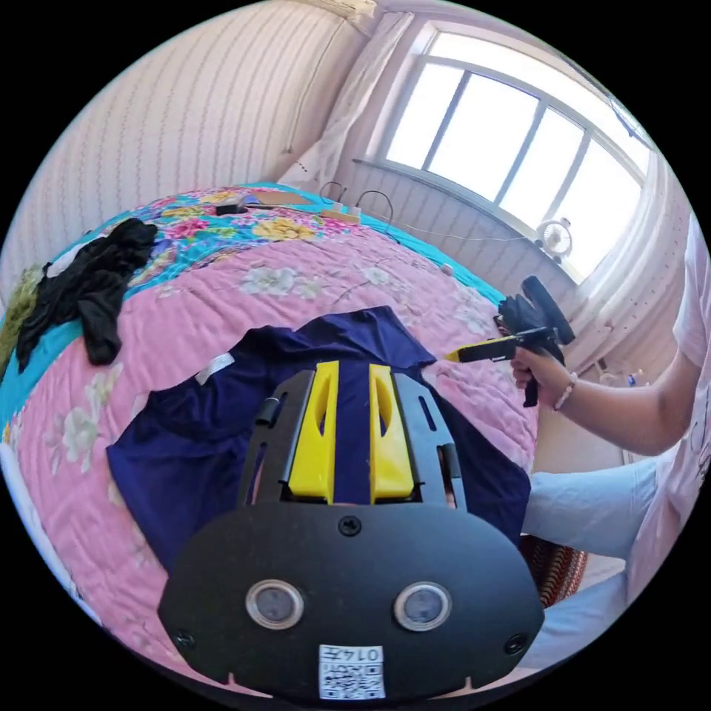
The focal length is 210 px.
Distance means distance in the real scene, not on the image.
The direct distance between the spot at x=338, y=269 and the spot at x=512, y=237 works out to 1411 mm.
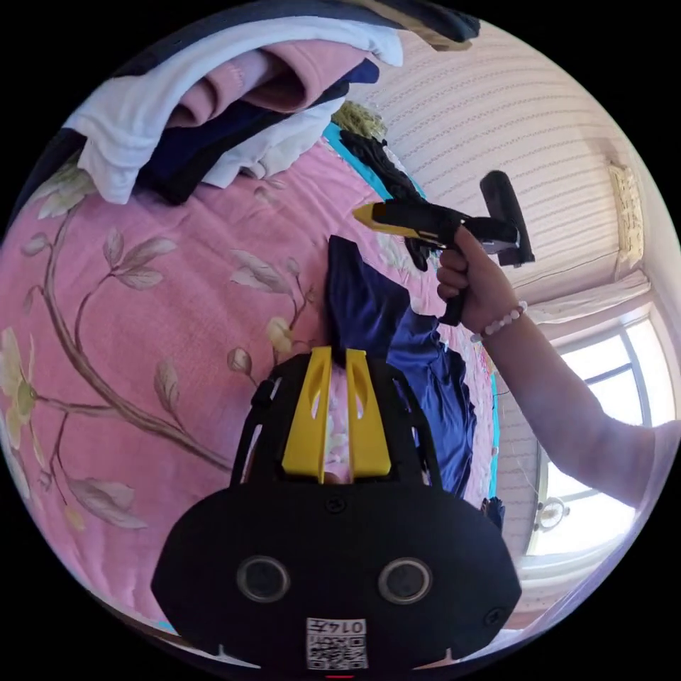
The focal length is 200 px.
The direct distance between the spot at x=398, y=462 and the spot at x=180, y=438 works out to 123 mm.
